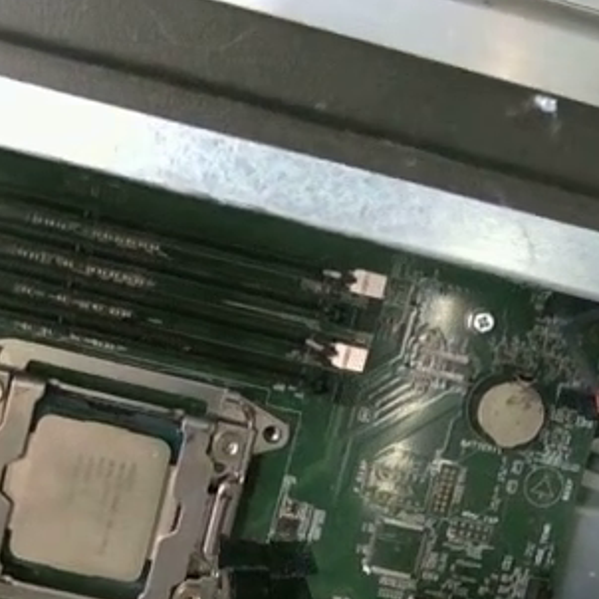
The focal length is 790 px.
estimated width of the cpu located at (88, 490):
0.045 m
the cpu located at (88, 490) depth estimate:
0.223 m
